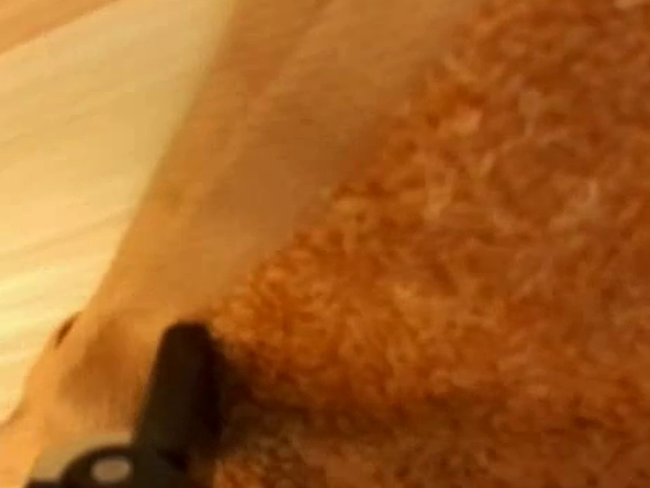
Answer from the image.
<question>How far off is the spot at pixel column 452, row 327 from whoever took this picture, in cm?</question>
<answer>About 13.2 cm.</answer>
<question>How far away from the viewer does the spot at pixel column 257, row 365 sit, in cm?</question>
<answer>About 14.3 cm.</answer>
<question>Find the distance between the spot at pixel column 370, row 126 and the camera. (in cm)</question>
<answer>About 13.0 cm.</answer>
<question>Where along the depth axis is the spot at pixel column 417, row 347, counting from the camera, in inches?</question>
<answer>About 5.3 in.</answer>
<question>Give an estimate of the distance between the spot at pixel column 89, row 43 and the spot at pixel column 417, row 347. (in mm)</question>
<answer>About 63 mm.</answer>
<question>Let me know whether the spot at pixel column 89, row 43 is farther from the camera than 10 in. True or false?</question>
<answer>False.</answer>
